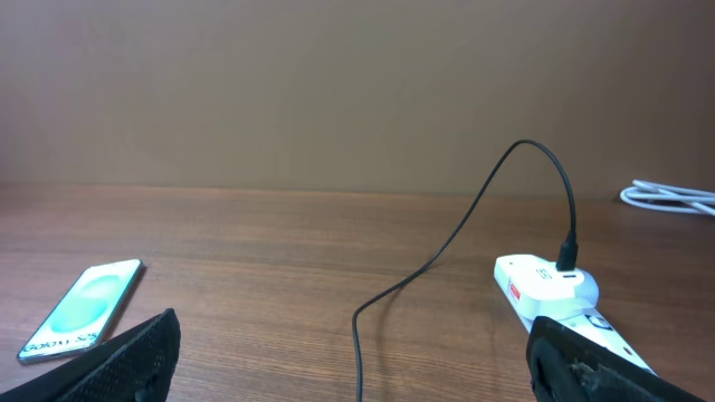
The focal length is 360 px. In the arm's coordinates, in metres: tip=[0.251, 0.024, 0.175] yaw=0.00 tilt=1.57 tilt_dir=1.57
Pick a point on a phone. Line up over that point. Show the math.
Phone: at (73, 328)
Where the gripper would land: below the picture
Offset right in the picture ≈ -0.285 m
Offset up in the picture ≈ 0.192 m
Picture right, in the arm's axes = (cos(yaw), sin(yaw)) = (cos(0.00), sin(0.00)) = (1.000, 0.000)
Picture up, in the arm's axes = (-sin(yaw), cos(yaw)) = (0.000, 1.000)
Move = offset right × picture right + offset up × picture up = -0.285 × (1.000, 0.000) + 0.192 × (0.000, 1.000) = (-0.285, 0.192) m
New position = tip + move = (0.251, 0.024) + (-0.285, 0.192) = (-0.034, 0.216) m
Length of the move = √((-0.285)² + 0.192²) = 0.344 m
Already lined up (within 0.02 m)? 0.344 ≥ 0.02, so no
